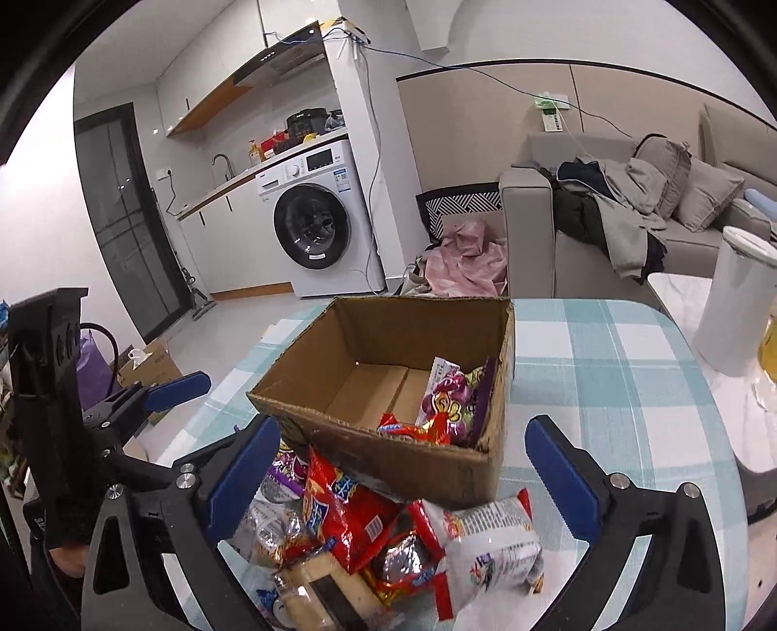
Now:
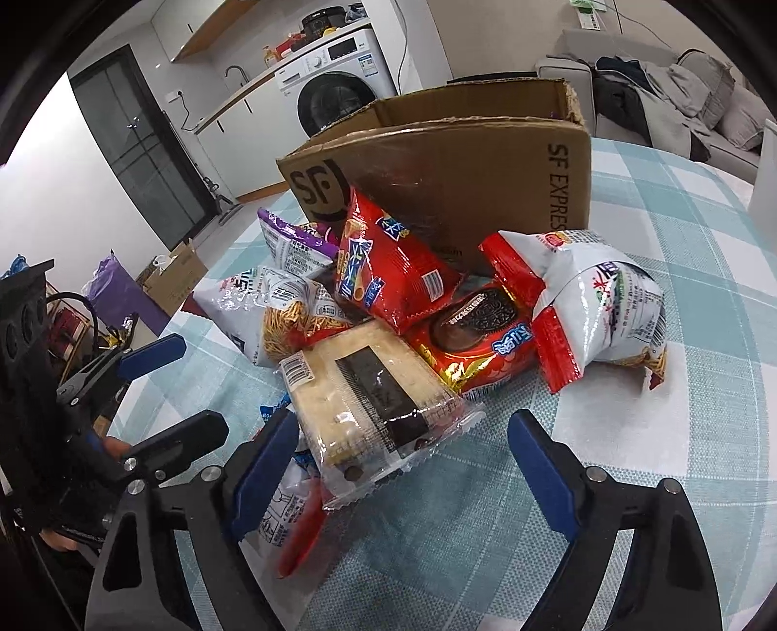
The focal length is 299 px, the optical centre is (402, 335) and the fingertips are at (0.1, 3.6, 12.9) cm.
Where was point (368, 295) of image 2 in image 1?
[327, 545]
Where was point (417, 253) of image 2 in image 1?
[362, 505]
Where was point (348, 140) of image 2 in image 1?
[305, 415]
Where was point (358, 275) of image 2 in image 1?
[319, 527]
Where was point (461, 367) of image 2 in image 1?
[390, 592]
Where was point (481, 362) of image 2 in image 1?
[402, 589]
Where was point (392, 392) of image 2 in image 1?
[346, 606]
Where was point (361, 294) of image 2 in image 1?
[322, 540]
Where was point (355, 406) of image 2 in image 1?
[324, 614]
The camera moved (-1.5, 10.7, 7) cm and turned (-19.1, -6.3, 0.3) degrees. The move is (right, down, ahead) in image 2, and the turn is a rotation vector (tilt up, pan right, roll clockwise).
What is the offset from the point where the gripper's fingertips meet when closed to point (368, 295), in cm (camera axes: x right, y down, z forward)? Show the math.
In image 1: (327, 545)
Lens distortion: too large to triangulate
Depth by eye ≈ 15.1 cm
Right of the camera = (x − centre x) × depth ÷ focal length = (368 − 402) × 15.1 ÷ 299 = -1.7 cm
Down from the camera = (y − centre y) × depth ÷ focal length = (295 − 335) × 15.1 ÷ 299 = -2.0 cm
From the fingertips = (right, down, depth) − fingertips = (-1.7, -2.0, 15.1) − (0.1, 3.6, 12.9) = (-1.8, -5.6, 2.2) cm
Between the fingers? no
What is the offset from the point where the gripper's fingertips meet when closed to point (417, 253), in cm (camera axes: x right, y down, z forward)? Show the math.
In image 1: (362, 505)
Lens distortion: too large to triangulate
Depth by eye ≈ 16.8 cm
Right of the camera = (x − centre x) × depth ÷ focal length = (417 − 402) × 16.8 ÷ 299 = 0.8 cm
Down from the camera = (y − centre y) × depth ÷ focal length = (253 − 335) × 16.8 ÷ 299 = -4.6 cm
From the fingertips = (right, down, depth) − fingertips = (0.8, -4.6, 16.8) − (0.1, 3.6, 12.9) = (0.7, -8.2, 3.9) cm
Between the fingers? no
